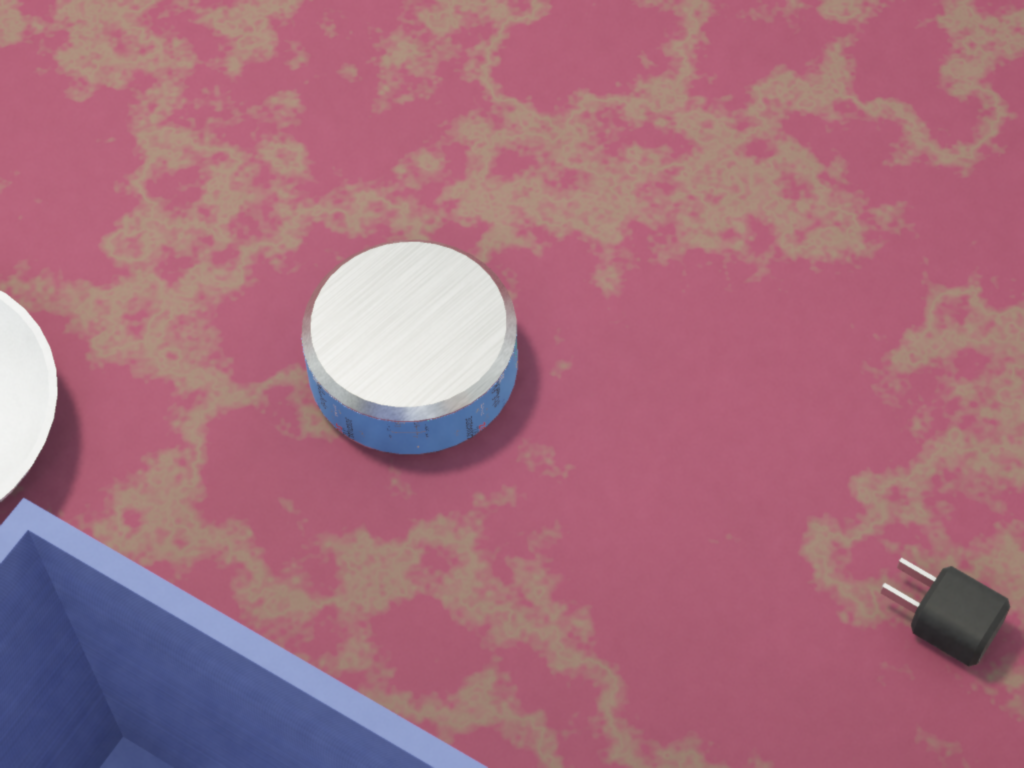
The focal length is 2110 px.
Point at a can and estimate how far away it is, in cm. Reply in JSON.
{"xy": [410, 346], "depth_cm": 82.3}
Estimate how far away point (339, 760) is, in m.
0.640
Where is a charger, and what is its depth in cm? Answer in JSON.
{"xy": [953, 612], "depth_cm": 77.5}
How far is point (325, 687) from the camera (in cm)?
60.5
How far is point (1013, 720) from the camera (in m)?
0.777
